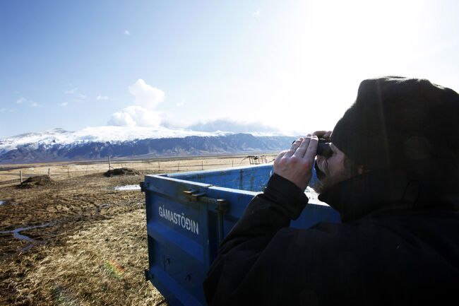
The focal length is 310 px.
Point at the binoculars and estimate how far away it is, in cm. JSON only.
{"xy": [323, 148], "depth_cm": 82.1}
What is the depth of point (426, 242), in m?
0.614
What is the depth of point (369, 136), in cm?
71.7
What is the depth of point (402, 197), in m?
0.679
